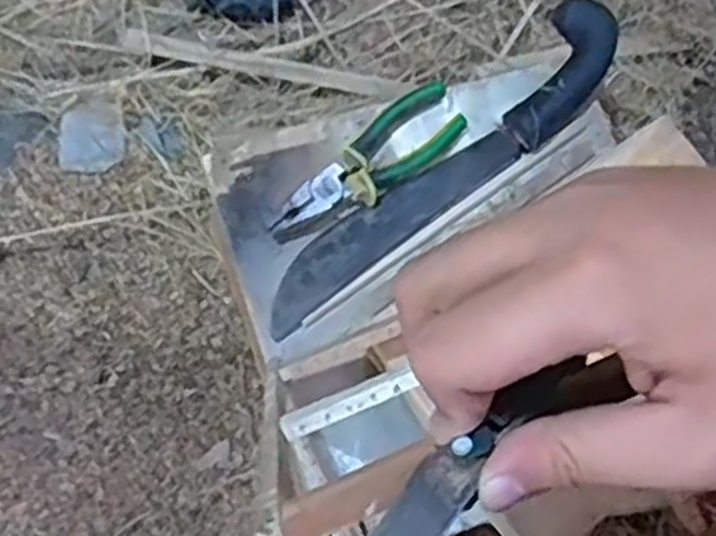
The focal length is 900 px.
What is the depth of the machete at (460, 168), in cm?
67.3
